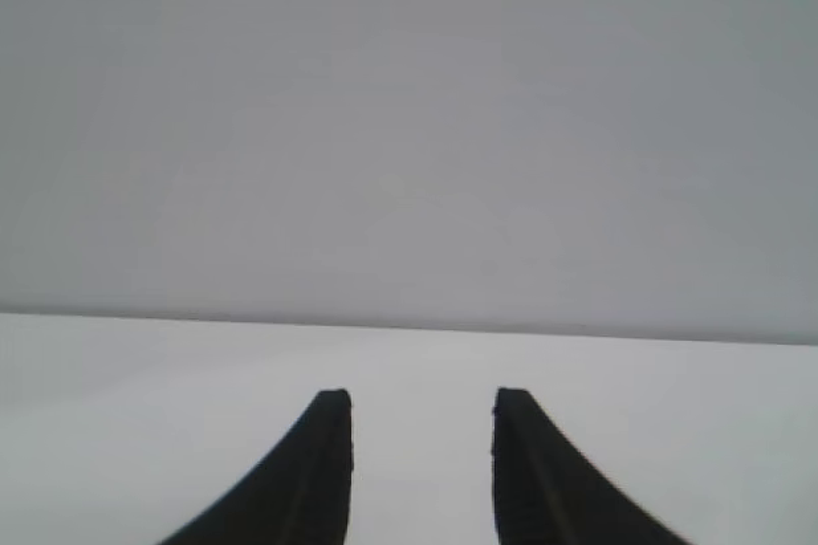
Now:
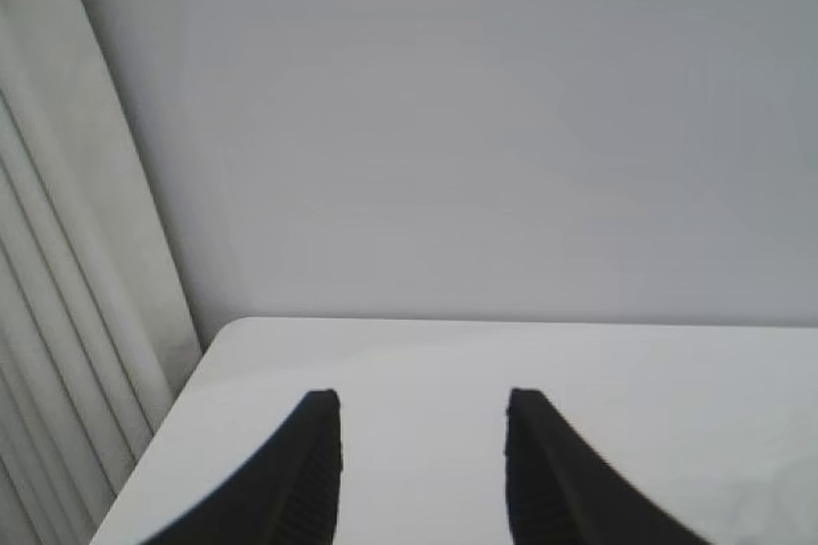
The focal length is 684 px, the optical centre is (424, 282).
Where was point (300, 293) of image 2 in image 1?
[175, 437]
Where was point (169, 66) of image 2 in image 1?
out of view
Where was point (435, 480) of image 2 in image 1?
out of view
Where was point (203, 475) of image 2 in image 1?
out of view
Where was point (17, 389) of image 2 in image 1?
out of view
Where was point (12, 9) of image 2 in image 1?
out of view
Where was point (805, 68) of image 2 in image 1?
out of view
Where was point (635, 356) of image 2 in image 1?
out of view
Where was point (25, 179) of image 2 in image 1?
out of view
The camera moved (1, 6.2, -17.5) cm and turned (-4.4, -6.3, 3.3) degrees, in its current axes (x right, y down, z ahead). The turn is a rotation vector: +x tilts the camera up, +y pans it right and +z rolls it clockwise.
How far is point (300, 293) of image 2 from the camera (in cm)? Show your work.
In image 1: (175, 437)
Lens distortion: small
Without the rotation = (175, 437) rotated by (4.4, 6.3, -3.3) degrees = (267, 390)
Shift in y = 390 − 293 = 97 px
Pixels from centre = 390 − 282 = 108 px
Depth = (focal length × move down − pixels from centre × move ahead) / shift = (684 × 6.2 − 108 × (-17.5)) / 97 = (4240.8 − (-1890)) / 97 = 6130.8 / 97 = 63.2 cm
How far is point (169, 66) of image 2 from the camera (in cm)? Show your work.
In image 1: out of view, so can't triangulate
Depth ≈ 54.4 cm
